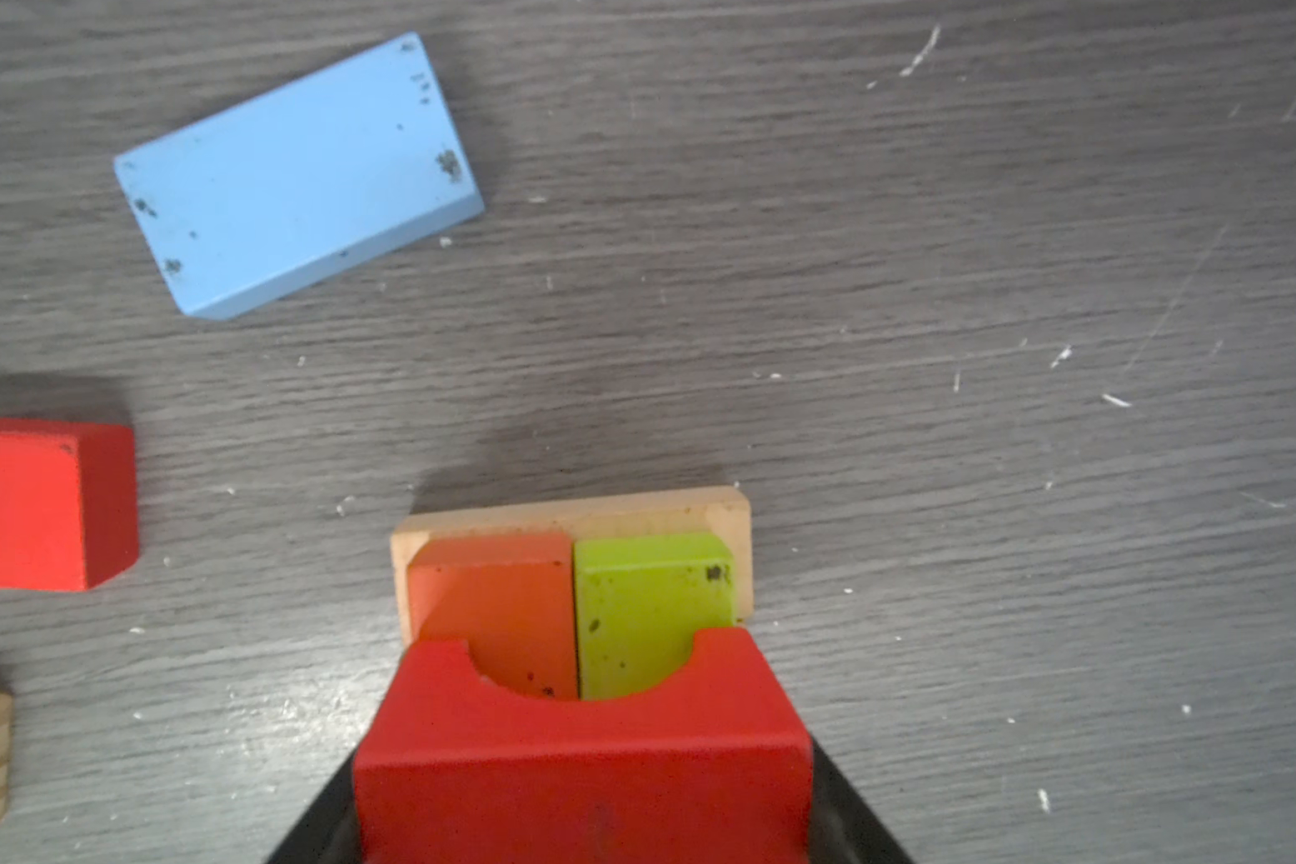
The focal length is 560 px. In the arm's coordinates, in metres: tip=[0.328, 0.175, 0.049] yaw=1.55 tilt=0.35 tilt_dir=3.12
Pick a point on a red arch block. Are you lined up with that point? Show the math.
Red arch block: pixel (503, 819)
Spot straight below the gripper: (595, 742)
Gap right in the picture ≈ -0.011 m
Gap up in the picture ≈ 0.006 m (measured in the arm's xy plane; from this camera angle, the point appears below the landing spot)
Picture right, in the arm's axes = (cos(yaw), sin(yaw)) = (cos(1.55), sin(1.55)) = (0.021, 1.000)
Picture up, in the arm's axes = (-sin(yaw), cos(yaw)) = (-1.000, 0.021)
Move = gap right × picture right + gap up × picture up = -0.011 × (0.021, 1.000) + 0.006 × (-1.000, 0.021) = (-0.006, -0.011) m
Goal = tip + move = (0.328, 0.175) + (-0.006, -0.011) = (0.322, 0.164) m
Length of the move = √((-0.006)² + (-0.011)²) = 0.013 m
Lined up (within 0.02 m)? 0.013 < 0.02, so yes
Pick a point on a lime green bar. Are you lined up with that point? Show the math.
Lime green bar: pixel (653, 586)
Spot straight below the gripper: (595, 742)
Gap right in the picture ≈ 0.011 m
Gap up in the picture ≈ 0.023 m
Picture right, in the arm's axes = (cos(yaw), sin(yaw)) = (cos(1.55), sin(1.55)) = (0.021, 1.000)
Picture up, in the arm's axes = (-sin(yaw), cos(yaw)) = (-1.000, 0.021)
Move = gap right × picture right + gap up × picture up = 0.011 × (0.021, 1.000) + 0.023 × (-1.000, 0.021) = (-0.023, 0.011) m
Goal = tip + move = (0.328, 0.175) + (-0.023, 0.011) = (0.305, 0.186) m
Length of the move = √((-0.023)² + 0.011²) = 0.025 m
Lined up (within 0.02 m)? 0.025 ≥ 0.02, so no
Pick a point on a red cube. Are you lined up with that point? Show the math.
Red cube: pixel (25, 489)
Spot straight below the gripper: (595, 742)
Gap right in the picture ≈ -0.111 m
Gap up in the picture ≈ 0.037 m
Picture right, in the arm's axes = (cos(yaw), sin(yaw)) = (cos(1.55), sin(1.55)) = (0.021, 1.000)
Picture up, in the arm's axes = (-sin(yaw), cos(yaw)) = (-1.000, 0.021)
Move = gap right × picture right + gap up × picture up = -0.111 × (0.021, 1.000) + 0.037 × (-1.000, 0.021) = (-0.039, -0.110) m
Goal = tip + move = (0.328, 0.175) + (-0.039, -0.110) = (0.289, 0.065) m
Length of the move = √((-0.039)² + (-0.110)²) = 0.117 m
Lined up (within 0.02 m)? 0.117 ≥ 0.02, so no
